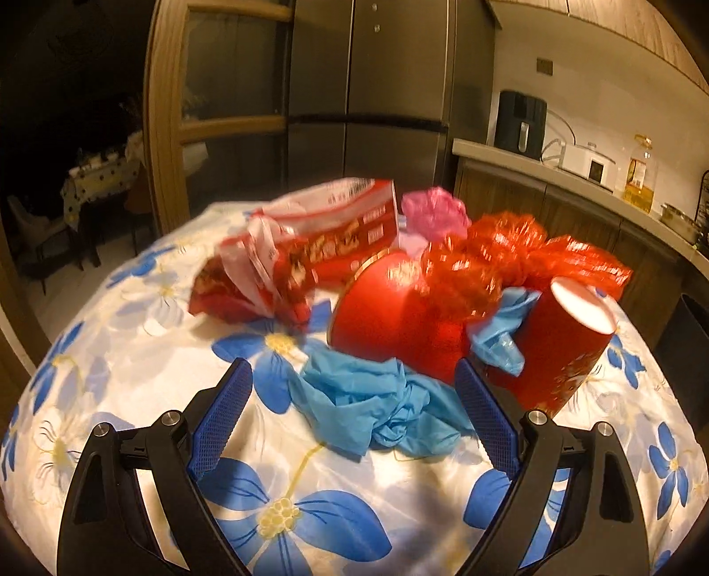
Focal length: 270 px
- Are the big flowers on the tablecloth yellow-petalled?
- No, their petals are blue.
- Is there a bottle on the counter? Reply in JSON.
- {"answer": "yes"}
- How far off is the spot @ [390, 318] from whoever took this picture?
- 6.1 in
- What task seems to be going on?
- A gripper seems to be clearing rubbish from a table.
